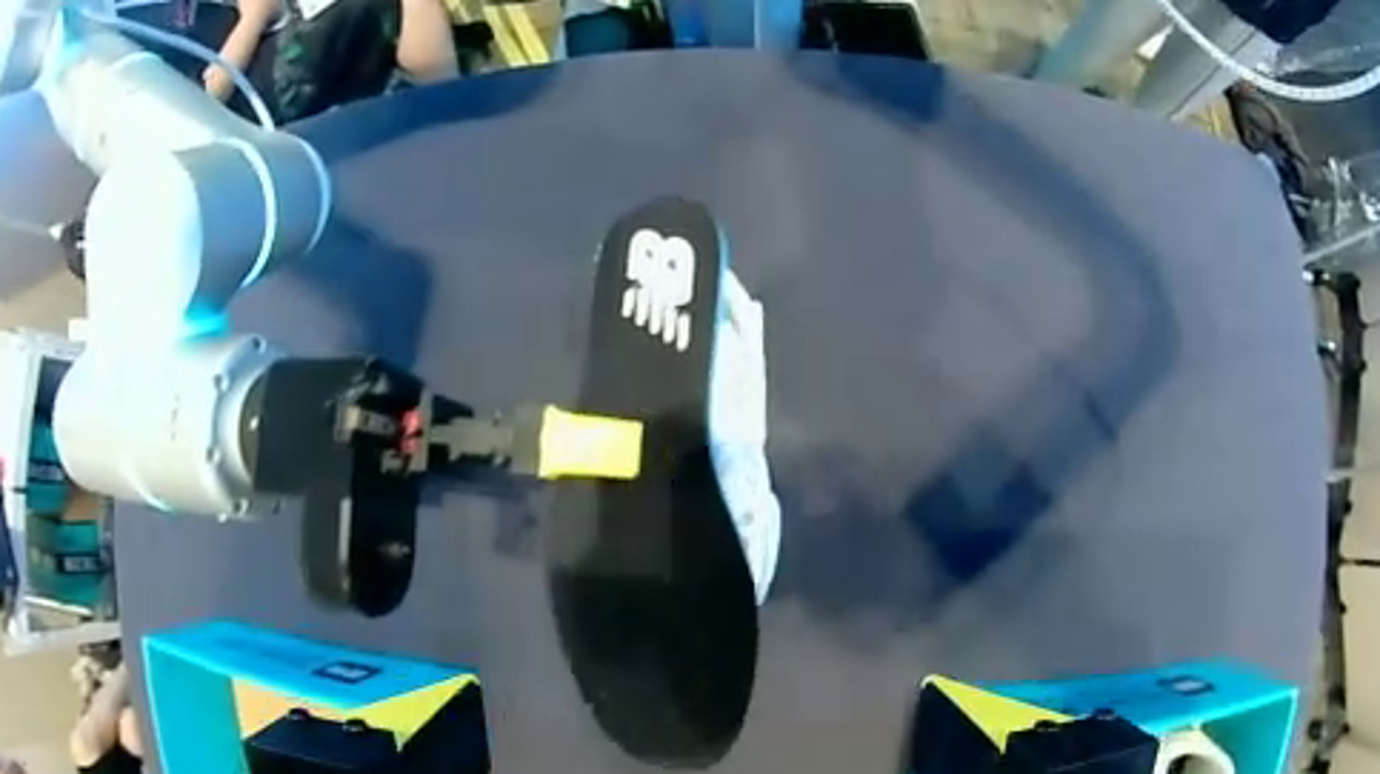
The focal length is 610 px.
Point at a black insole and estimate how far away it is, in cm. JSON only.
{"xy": [647, 566], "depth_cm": 24.6}
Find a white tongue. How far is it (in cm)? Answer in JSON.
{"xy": [750, 472], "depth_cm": 40.8}
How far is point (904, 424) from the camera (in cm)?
50.5
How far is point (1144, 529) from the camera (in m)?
0.48
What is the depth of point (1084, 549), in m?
0.48
